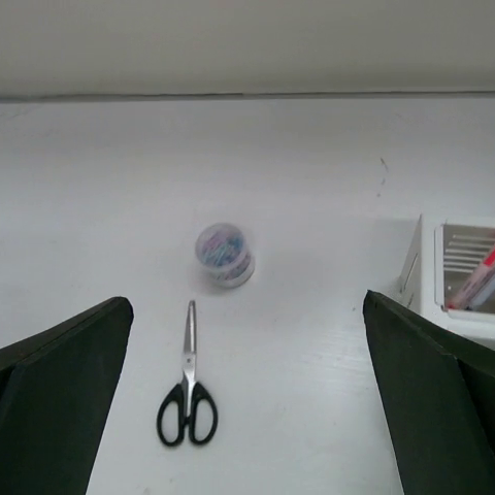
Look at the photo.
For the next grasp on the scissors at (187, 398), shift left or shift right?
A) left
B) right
A) left

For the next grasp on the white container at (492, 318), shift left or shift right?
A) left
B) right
B) right

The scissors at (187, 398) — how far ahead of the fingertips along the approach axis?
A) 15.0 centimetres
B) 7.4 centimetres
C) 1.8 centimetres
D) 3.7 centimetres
B) 7.4 centimetres

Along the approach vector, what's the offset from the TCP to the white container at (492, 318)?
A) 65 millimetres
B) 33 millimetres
A) 65 millimetres

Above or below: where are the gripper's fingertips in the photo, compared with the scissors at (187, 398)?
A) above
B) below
A) above

